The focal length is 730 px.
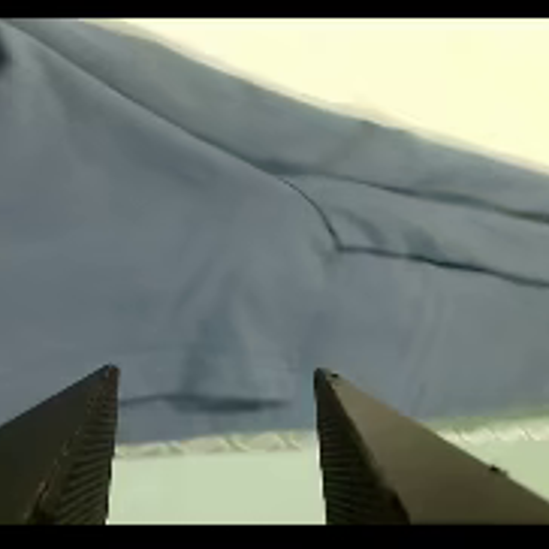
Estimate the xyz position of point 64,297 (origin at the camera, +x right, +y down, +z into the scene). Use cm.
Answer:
(-9.0, 1.0, 30.8)

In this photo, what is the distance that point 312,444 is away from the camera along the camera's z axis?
0.39 metres

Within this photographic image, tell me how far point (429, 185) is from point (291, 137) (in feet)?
0.36

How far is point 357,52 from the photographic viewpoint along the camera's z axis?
1.374ft

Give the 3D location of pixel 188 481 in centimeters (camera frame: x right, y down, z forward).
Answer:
(-4.1, 9.9, 34.2)

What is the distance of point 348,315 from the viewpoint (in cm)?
40.8

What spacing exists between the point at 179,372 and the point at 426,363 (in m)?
0.17

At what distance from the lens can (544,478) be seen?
0.51m

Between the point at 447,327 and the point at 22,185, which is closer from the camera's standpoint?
the point at 22,185

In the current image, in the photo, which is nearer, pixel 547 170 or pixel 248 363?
pixel 248 363

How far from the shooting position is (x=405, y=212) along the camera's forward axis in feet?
1.44

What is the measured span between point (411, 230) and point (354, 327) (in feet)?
0.24

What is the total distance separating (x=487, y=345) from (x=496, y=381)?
2.6 centimetres

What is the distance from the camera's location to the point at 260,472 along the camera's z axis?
0.37 m

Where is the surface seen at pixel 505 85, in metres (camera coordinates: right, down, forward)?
(0.155, -0.127, 0.501)

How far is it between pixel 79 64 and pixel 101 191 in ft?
0.18

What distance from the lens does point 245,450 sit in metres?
0.36

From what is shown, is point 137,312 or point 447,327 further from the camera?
point 447,327

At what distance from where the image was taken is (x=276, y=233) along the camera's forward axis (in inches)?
14.93

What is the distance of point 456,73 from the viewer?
0.47m

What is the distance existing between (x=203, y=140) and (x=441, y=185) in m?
0.17
